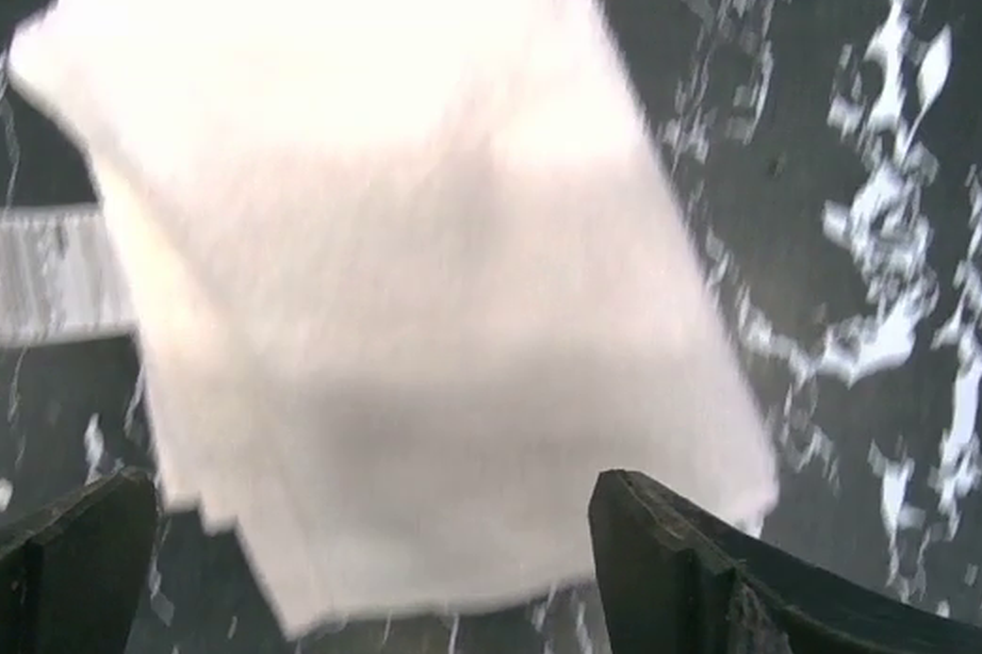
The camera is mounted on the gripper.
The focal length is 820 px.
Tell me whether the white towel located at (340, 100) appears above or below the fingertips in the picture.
above
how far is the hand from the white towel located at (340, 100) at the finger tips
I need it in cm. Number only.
8.3
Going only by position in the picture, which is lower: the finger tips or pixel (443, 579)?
pixel (443, 579)
